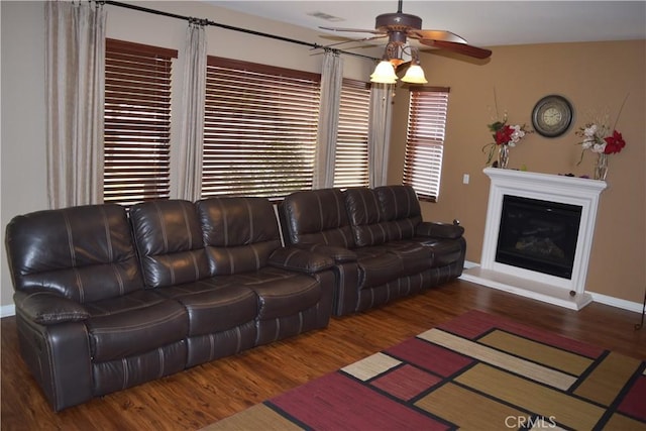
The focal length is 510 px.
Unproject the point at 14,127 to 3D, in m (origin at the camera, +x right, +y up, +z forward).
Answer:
(-2.43, 0.69, 4.05)

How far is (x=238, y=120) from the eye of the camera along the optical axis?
556 centimetres

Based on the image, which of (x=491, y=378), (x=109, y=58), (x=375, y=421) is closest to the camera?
(x=375, y=421)

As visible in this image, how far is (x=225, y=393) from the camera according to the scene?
131 inches

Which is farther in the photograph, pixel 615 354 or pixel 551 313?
pixel 551 313

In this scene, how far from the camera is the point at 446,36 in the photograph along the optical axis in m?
3.13

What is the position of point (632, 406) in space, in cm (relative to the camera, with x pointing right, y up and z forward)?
(210, -130, 350)

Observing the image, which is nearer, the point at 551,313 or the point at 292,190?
the point at 551,313

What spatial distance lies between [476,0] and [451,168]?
298 centimetres

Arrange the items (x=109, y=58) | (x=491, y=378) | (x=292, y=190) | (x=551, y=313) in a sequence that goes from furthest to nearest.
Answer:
(x=292, y=190)
(x=551, y=313)
(x=109, y=58)
(x=491, y=378)

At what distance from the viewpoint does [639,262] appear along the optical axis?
5.42 m

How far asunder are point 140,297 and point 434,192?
15.1 feet

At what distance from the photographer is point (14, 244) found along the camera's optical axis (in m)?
3.30

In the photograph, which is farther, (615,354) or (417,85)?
(417,85)

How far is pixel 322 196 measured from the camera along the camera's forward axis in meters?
5.26

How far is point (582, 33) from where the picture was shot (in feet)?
17.1

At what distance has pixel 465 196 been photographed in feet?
22.2

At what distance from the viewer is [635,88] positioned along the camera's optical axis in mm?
5371

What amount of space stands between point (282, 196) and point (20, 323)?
3417 mm

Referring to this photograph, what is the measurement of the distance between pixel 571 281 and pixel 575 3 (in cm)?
319

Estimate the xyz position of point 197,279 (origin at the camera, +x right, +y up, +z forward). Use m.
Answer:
(-0.98, -0.50, 4.02)

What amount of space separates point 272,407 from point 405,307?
7.66 feet

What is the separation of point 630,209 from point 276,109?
13.1ft
